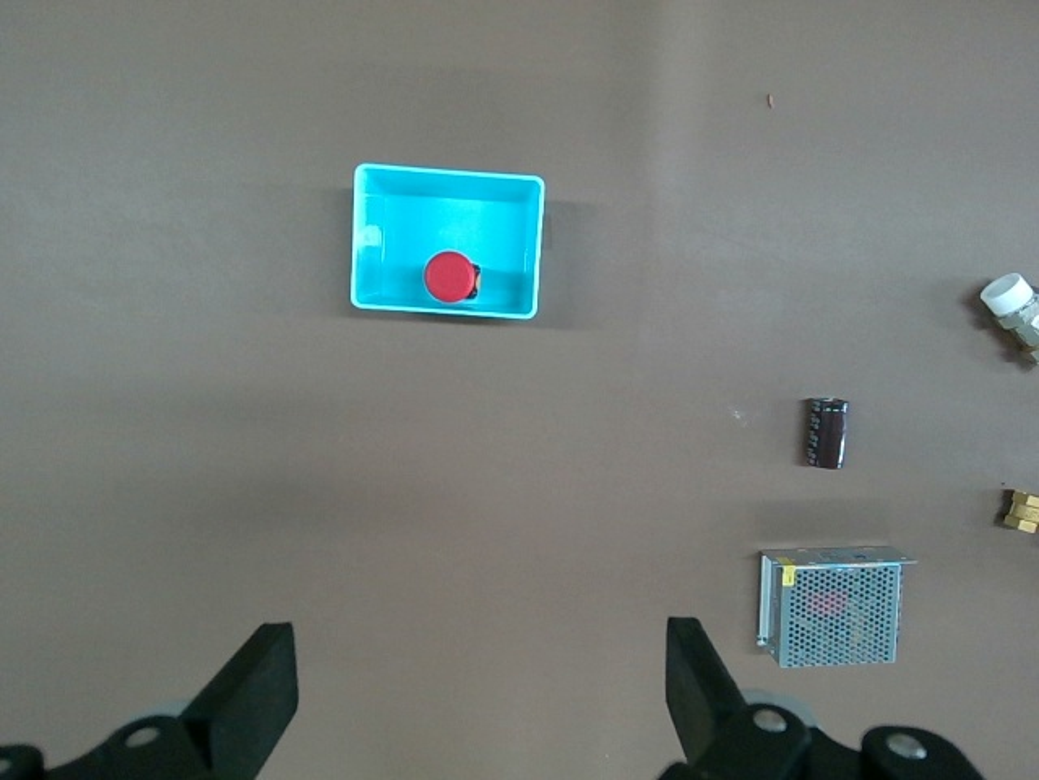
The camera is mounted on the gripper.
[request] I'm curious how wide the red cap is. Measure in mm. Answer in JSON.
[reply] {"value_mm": 38}
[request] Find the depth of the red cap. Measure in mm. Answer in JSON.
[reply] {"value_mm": 475}
